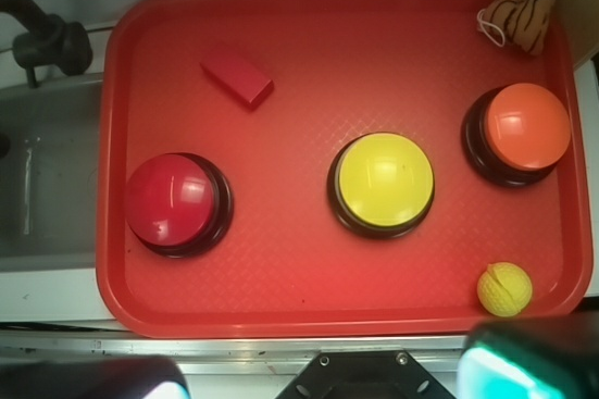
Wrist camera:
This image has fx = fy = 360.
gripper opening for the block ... 3.2 cm
